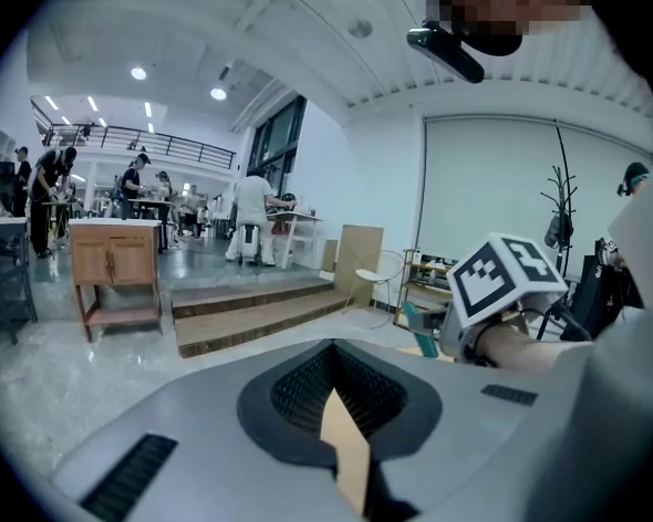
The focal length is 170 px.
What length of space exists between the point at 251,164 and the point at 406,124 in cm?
483.2

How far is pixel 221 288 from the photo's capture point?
1440 millimetres

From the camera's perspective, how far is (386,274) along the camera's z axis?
6.425 feet

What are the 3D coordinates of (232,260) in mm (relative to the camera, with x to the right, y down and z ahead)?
(-1361, -5, 2270)

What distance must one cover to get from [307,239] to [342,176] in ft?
3.601

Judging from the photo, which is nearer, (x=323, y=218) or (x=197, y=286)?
(x=197, y=286)

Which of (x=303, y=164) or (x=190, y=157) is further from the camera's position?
(x=190, y=157)

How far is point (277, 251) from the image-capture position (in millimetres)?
2375

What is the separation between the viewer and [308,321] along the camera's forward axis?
1.502 metres

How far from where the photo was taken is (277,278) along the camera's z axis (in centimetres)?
196.6

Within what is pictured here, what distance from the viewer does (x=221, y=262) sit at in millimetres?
2048

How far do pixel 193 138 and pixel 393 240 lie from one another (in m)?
6.013

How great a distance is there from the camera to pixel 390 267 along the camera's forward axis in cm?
193.0

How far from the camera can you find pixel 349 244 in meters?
2.262

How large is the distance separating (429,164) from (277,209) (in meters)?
2.251

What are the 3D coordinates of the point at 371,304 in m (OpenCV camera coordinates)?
(0.576, 0.568, 2.082)

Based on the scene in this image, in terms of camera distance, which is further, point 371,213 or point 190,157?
point 190,157
